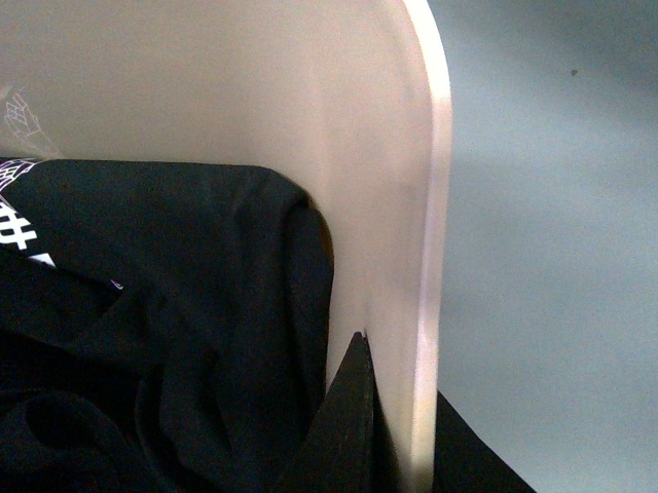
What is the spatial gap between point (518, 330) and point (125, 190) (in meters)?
0.334

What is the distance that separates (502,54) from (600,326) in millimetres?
288

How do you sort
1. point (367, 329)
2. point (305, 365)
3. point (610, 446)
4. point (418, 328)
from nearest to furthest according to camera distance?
1. point (418, 328)
2. point (367, 329)
3. point (305, 365)
4. point (610, 446)

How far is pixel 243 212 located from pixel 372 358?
126 mm

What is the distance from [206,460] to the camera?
0.175m

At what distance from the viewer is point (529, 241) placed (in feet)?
1.266

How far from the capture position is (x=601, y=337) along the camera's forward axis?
37.5 cm

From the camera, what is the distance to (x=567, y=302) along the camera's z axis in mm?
378

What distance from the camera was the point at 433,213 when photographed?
6.3 centimetres

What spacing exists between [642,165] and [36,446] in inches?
21.32

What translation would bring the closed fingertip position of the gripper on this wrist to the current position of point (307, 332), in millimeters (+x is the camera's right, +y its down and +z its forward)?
(-17, 12, 73)

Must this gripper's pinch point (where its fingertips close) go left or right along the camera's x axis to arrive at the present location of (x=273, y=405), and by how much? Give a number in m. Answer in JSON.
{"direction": "left", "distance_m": 0.030}

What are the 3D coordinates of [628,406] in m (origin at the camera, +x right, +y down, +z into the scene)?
(0.269, 0.139, 0.365)

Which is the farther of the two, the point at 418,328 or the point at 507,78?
the point at 507,78

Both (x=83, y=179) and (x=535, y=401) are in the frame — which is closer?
(x=83, y=179)

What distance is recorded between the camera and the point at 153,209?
0.660ft

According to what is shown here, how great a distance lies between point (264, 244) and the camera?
0.186 meters

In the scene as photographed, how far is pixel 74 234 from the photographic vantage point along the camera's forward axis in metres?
0.209

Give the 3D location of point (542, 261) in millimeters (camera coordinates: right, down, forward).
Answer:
(201, 9, 384)

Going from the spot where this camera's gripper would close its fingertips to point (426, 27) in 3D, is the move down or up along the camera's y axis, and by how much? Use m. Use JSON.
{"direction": "up", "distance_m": 0.060}

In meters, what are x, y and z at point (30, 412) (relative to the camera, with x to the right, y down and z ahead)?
(-0.139, 0.075, 0.188)

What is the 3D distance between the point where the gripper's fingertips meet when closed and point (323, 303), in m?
0.074

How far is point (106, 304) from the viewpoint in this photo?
22.1cm

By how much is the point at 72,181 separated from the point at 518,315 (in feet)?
1.169

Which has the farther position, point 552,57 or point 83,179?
point 552,57

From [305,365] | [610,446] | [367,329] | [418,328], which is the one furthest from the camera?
[610,446]

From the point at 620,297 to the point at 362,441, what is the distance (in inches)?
16.57
